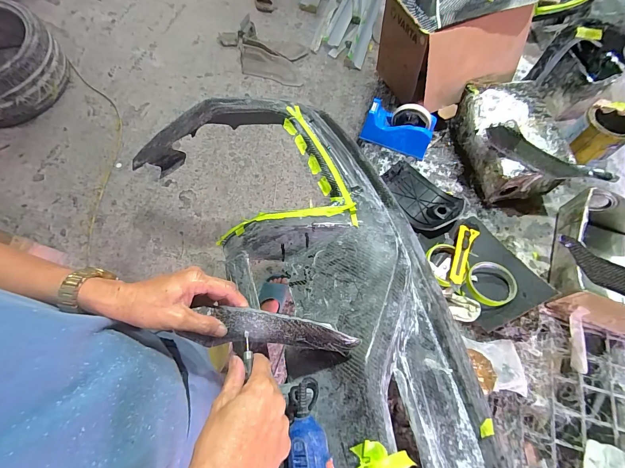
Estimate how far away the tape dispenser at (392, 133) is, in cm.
72.6
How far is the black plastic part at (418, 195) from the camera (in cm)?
68.8
